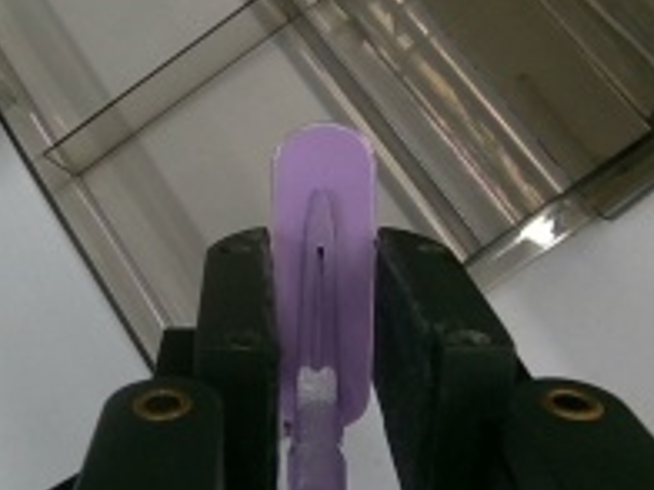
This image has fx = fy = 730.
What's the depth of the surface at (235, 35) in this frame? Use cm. 17.0 cm
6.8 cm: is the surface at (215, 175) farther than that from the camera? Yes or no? yes
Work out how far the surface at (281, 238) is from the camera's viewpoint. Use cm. 9.2 cm
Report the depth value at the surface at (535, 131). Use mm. 164 mm
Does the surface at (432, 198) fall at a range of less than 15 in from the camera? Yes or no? yes
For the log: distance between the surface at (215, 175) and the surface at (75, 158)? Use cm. 3.5 cm
